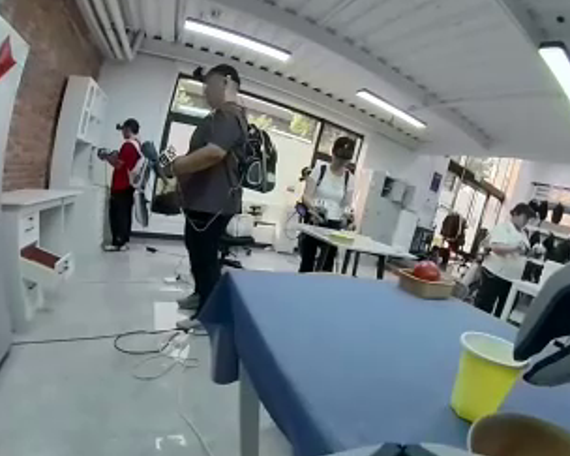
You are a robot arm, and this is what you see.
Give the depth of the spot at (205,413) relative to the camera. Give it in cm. Roughly 118.5cm
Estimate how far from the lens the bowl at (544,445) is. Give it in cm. Roughly 10.6cm
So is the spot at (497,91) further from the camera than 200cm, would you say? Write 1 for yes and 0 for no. 1
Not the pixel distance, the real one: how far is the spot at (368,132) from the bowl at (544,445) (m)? Roughly 5.856m
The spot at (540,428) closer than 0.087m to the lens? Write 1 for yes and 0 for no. 0
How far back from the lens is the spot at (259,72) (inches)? Roughly 190.5in
